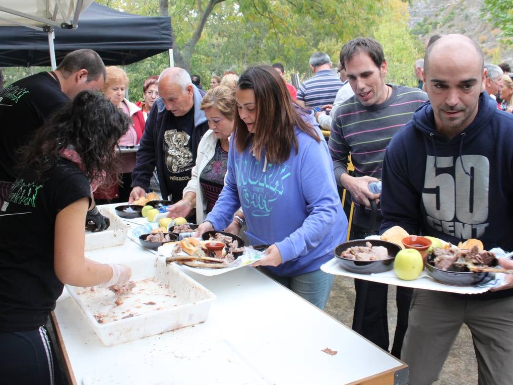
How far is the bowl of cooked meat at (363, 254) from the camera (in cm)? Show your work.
Edges: (335, 248), (400, 250)
Actual size ≈ 24.3 cm
Apparent size = √((400 - 335)² + (250 - 248)²) = 65 px
Focal length ≈ 500 px
Depth = focal length × actual size / apparent size = 500 × 24.3 / 65 = 186.9 cm
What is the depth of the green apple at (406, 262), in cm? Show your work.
Edges: (409, 248), (409, 281)
Actual size ≈ 11.4 cm
Apparent size = 281 - 248 = 33 px
Depth = focal length × actual size / apparent size = 500 × 11.4 / 33 = 172.7 cm
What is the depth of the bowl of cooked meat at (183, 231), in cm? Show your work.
Edges: (169, 231), (198, 226)
Actual size ≈ 16.9 cm
Apparent size = √((198 - 169)² + (231 - 226)²) = 29 px
Depth = focal length × actual size / apparent size = 500 × 16.9 / 29 = 291.4 cm
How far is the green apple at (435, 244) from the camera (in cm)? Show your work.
Edges: (428, 249), (447, 244)
Actual size ≈ 7.6 cm
Apparent size = √((447 - 428)² + (249 - 244)²) = 20 px
Depth = focal length × actual size / apparent size = 500 × 7.6 / 20 = 190.0 cm
